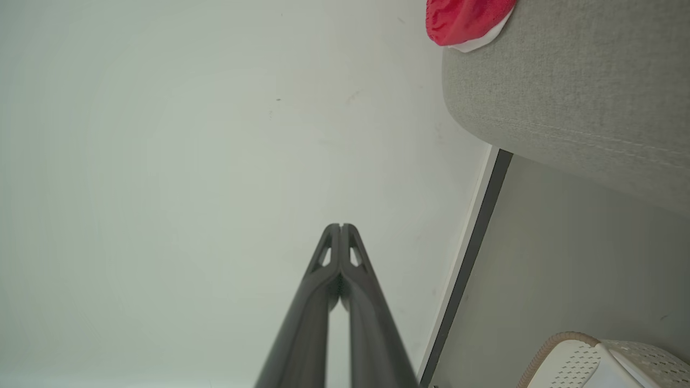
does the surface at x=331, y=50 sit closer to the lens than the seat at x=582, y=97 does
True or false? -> false
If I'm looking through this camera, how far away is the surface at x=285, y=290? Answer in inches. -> 31.4
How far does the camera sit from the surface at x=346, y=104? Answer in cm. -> 59.7
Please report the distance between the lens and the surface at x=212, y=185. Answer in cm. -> 65.9
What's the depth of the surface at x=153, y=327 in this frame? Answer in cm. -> 83.5
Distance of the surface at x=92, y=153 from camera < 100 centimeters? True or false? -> true
